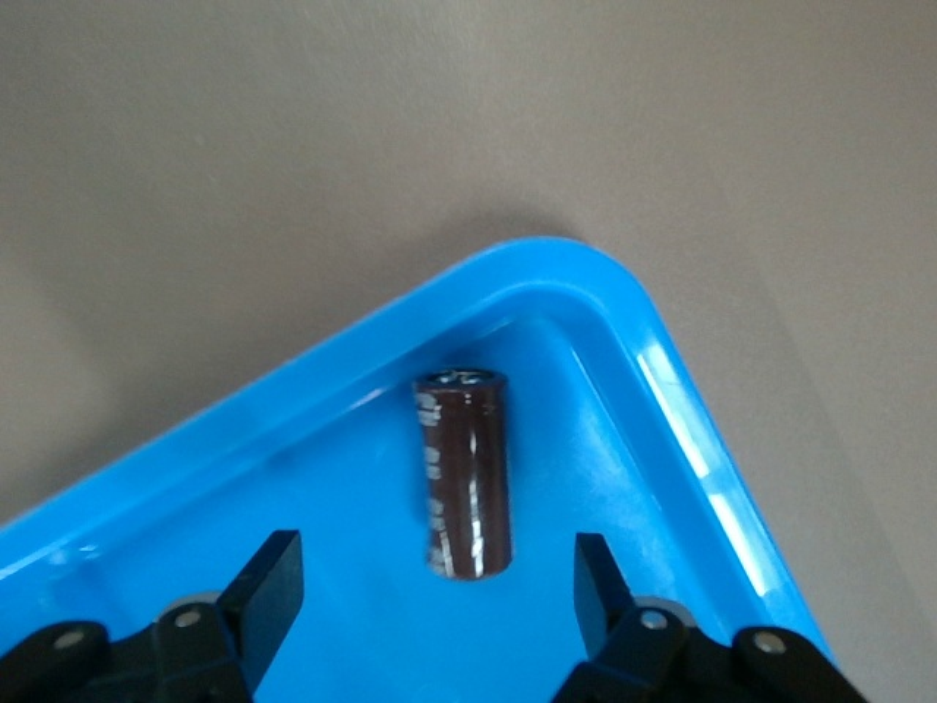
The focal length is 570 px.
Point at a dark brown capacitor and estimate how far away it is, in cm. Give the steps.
Pixel: (460, 402)
Opposite edges: (459, 369), (467, 578)
Size in pixels = √((467 − 459)² + (578 − 369)²) = 209 px
Real size ≈ 6.5 cm
Distance from the camera = focal length × real size / size in pixels = 570 × 6.5 / 209 = 17.7 cm
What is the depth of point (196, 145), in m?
0.183
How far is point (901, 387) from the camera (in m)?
0.191
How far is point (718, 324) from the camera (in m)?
0.189
